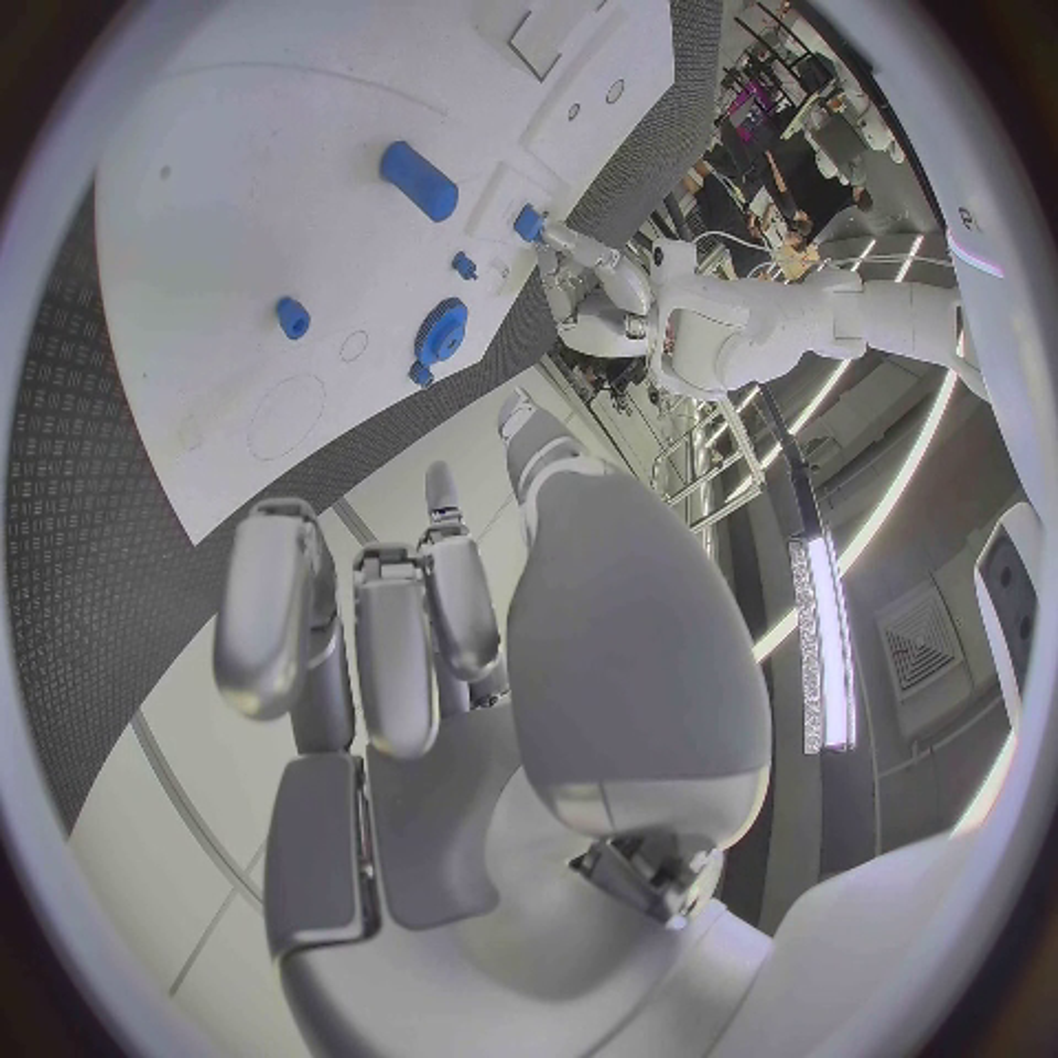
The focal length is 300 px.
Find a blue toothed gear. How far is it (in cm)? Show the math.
Location: (441, 331)
Edges: (412, 377), (462, 302)
Size in pixels = √((462 - 412)² + (377 - 302)²) = 90 px
Real size ≈ 7.9 cm
Distance from the camera = focal length · real size / size in pixels = 300 · 7.9 / 90 = 26.3 cm
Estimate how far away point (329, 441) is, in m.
0.24
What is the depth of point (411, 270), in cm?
17.4
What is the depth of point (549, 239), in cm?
22.9
